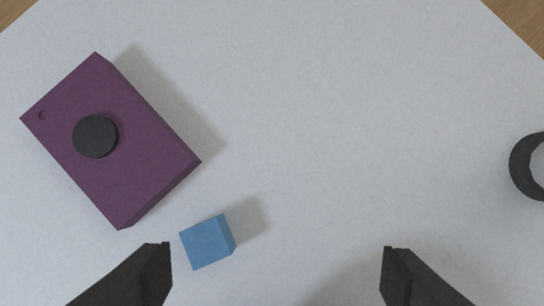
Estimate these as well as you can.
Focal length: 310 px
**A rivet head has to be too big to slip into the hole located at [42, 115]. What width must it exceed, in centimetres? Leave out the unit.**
1.2

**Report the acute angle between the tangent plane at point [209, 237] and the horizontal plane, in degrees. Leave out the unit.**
0

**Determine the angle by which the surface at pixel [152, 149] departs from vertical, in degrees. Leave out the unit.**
90

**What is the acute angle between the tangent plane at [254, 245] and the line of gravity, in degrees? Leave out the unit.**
90

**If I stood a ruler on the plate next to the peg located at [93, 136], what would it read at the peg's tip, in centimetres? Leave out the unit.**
0.8

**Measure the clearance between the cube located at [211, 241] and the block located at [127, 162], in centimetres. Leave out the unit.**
5.2

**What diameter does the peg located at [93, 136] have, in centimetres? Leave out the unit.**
5.2

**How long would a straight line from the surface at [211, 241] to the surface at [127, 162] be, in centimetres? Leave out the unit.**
13.8

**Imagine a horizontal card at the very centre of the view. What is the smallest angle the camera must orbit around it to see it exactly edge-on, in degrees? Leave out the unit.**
84

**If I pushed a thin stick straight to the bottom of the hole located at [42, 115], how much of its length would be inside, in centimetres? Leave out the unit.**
0.3

